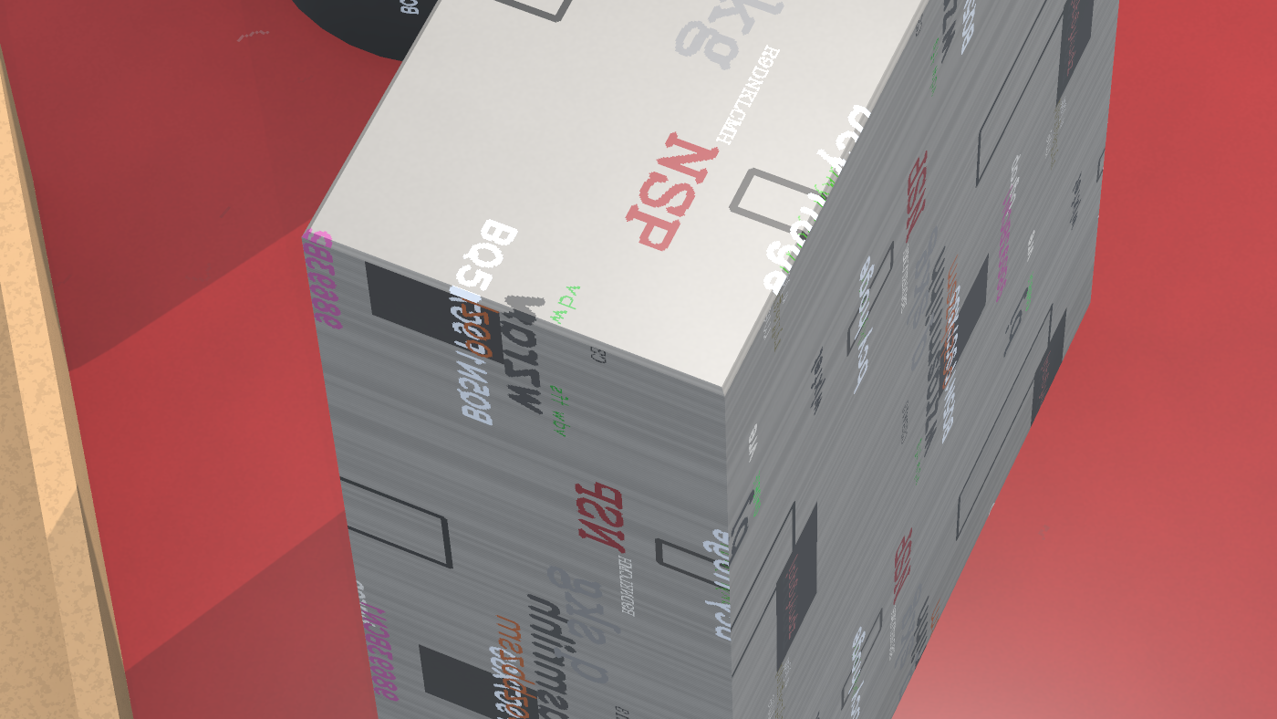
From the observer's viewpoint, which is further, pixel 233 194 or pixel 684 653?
pixel 233 194

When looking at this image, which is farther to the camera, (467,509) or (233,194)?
(233,194)

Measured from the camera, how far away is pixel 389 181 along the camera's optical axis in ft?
2.23

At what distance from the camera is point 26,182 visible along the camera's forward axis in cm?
89.2

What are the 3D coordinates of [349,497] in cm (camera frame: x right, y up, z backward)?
(-4.3, -2.1, -73.8)

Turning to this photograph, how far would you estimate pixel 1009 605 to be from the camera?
0.89 metres

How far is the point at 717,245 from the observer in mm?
674

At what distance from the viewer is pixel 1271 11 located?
37.47 inches

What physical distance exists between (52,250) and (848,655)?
0.650 feet

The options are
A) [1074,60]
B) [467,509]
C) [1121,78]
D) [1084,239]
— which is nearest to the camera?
[467,509]

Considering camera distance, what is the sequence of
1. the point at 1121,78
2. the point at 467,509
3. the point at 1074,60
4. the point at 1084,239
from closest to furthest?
the point at 467,509
the point at 1074,60
the point at 1084,239
the point at 1121,78

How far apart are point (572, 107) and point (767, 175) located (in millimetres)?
29

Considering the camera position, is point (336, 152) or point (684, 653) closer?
point (684, 653)

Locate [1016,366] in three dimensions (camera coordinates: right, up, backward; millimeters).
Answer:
(66, -1, -868)

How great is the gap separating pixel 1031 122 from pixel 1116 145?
140 mm

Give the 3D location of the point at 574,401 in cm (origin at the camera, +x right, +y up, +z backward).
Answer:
(-0.9, -0.6, -68.2)

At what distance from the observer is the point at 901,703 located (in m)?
0.88

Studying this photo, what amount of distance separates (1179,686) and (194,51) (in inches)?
8.99

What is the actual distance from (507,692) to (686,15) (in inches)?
5.07

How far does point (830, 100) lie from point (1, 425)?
26.9 cm

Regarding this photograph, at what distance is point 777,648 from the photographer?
75.7cm

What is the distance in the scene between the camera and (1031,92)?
0.79m

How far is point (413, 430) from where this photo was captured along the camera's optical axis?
2.332 feet
